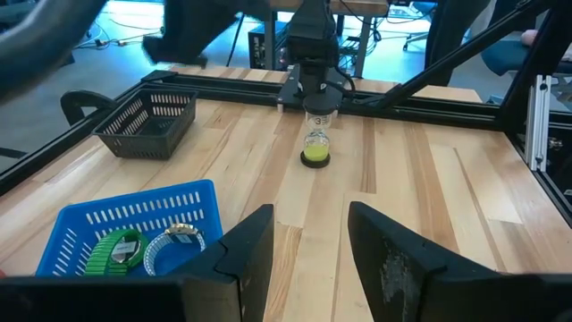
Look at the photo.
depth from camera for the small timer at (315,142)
42.8 centimetres
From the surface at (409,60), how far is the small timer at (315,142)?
306.5 centimetres
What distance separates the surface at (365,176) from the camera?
42.1 centimetres
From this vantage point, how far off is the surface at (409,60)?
302.4 centimetres
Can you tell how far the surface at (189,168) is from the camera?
43.4 centimetres
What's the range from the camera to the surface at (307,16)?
47.2 centimetres
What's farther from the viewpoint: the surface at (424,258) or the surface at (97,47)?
the surface at (97,47)
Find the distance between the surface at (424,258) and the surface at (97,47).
439.1 centimetres
